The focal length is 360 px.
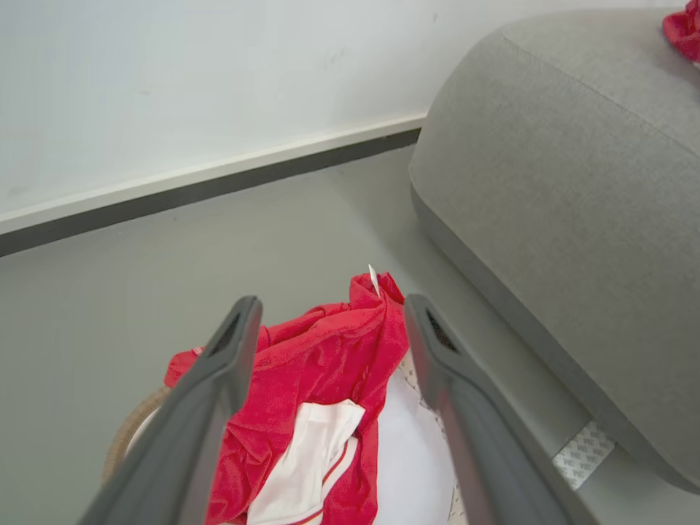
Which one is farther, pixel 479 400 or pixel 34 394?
pixel 34 394

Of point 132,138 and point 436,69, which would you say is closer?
point 132,138

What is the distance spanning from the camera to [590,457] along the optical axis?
45.4 centimetres

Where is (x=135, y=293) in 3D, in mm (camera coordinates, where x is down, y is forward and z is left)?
(44, 489, 309)

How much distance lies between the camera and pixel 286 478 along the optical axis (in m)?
0.30

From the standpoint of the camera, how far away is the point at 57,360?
412 mm

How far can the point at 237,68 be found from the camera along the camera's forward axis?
0.50 m

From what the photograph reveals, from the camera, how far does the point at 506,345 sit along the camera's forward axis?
0.54 meters

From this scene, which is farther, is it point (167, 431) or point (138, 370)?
point (138, 370)

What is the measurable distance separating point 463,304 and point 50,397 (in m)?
0.58

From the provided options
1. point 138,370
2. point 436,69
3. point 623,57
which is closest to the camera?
point 623,57

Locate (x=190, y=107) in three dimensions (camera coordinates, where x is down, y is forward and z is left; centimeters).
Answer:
(-22.6, 50.7, 23.1)

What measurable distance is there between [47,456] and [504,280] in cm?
57.3

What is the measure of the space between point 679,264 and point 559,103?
183 mm

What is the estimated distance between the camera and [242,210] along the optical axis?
2.058ft

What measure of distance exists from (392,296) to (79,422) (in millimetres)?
388

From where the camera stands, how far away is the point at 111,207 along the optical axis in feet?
1.77

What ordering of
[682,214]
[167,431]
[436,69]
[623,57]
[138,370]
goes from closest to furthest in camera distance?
1. [167,431]
2. [682,214]
3. [623,57]
4. [138,370]
5. [436,69]

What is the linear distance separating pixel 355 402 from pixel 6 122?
20.71 inches

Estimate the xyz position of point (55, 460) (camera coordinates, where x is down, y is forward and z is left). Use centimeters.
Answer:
(21.7, 34.8, 32.2)

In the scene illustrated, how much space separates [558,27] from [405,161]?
39.7cm

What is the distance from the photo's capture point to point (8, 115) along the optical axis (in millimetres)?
389

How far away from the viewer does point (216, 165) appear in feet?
1.94
